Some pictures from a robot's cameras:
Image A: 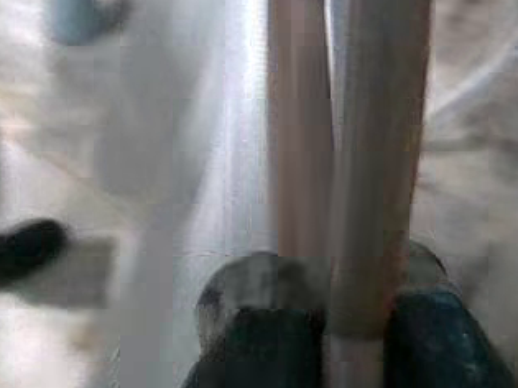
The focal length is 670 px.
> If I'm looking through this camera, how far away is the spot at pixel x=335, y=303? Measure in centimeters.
7.0 cm or so.
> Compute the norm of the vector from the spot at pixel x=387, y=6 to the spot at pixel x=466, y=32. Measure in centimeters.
approx 113.3 cm
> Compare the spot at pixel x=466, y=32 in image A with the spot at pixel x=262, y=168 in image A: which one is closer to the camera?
The spot at pixel x=262, y=168 in image A is closer to the camera.
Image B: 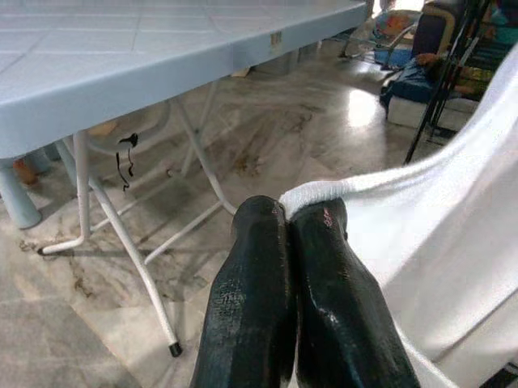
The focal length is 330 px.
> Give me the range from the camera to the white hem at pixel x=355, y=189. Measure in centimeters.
Depth: 9.1 cm.
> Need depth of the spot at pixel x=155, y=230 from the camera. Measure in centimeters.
I'd estimate 109.8 cm.
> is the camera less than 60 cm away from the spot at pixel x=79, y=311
no
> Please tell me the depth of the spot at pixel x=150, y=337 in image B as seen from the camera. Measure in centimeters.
Approximately 82.6 cm.
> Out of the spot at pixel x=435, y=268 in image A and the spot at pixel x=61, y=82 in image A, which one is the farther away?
The spot at pixel x=61, y=82 in image A is deeper.
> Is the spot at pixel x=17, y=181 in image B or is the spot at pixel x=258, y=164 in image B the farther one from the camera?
The spot at pixel x=258, y=164 in image B, it's more distant.
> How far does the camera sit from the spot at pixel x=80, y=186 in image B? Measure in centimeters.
71.0 cm or so.
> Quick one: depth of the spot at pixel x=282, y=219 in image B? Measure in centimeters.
8.1 cm.
